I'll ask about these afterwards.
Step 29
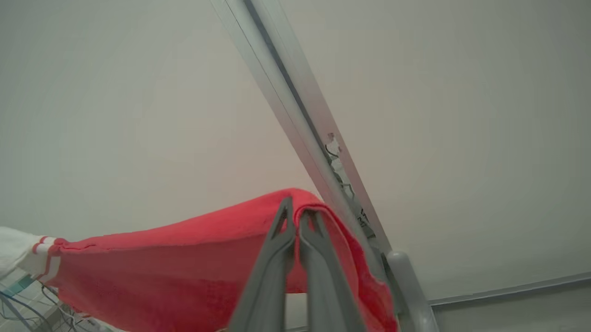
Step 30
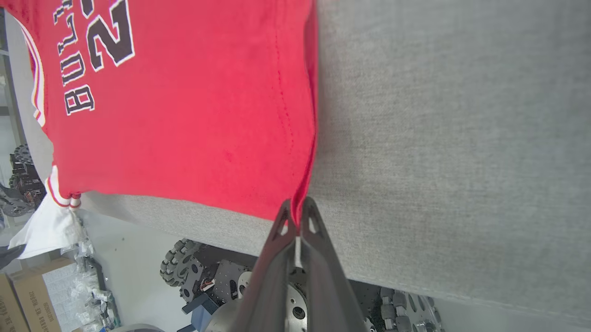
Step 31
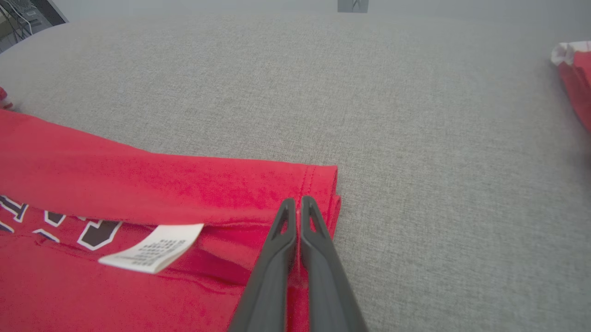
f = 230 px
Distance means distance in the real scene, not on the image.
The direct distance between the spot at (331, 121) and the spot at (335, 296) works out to 13.8 cm.
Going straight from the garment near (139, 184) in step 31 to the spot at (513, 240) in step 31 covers 23.1 cm.
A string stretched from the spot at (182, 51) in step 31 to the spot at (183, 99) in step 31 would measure 10.3 cm.
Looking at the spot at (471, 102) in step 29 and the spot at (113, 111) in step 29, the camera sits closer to the spot at (471, 102) in step 29.
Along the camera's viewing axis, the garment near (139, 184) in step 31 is 15.6 cm out.
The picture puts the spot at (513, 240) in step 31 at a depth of 11.8 cm.
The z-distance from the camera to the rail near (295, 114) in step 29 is 34.5 cm.
